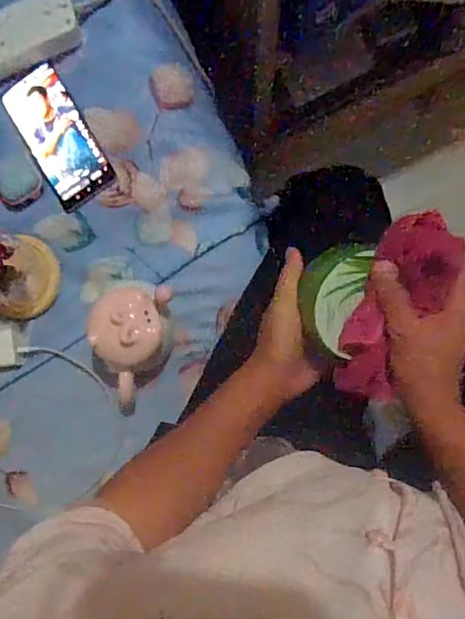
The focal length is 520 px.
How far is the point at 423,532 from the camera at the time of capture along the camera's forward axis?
0.314 meters

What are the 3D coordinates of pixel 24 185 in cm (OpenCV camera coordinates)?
(-25.0, -14.5, 62.2)

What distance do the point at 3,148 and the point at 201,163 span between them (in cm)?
23.8

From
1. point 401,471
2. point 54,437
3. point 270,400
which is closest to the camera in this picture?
point 401,471

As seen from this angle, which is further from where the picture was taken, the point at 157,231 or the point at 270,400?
the point at 157,231

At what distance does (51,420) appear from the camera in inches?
24.12

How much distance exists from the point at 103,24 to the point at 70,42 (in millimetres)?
42

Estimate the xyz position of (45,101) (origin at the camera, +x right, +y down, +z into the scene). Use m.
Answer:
(-0.221, -0.238, 0.626)

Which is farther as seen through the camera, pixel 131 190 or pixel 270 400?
pixel 131 190

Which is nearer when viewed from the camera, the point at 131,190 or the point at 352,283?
the point at 352,283

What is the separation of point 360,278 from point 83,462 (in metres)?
0.381

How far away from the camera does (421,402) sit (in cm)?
46.5

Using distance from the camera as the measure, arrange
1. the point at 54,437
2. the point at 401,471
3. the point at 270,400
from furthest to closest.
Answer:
the point at 54,437 → the point at 270,400 → the point at 401,471

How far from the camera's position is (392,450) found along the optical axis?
0.466 metres

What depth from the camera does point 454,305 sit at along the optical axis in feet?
1.503

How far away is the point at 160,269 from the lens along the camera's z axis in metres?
0.615

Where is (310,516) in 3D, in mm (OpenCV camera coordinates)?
(48, 128, 314)

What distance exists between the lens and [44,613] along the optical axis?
22.3cm

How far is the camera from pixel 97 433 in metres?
0.605

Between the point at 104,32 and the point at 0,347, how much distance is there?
1.240 feet

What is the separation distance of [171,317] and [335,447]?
244 millimetres

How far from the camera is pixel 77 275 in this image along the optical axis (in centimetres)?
62.9
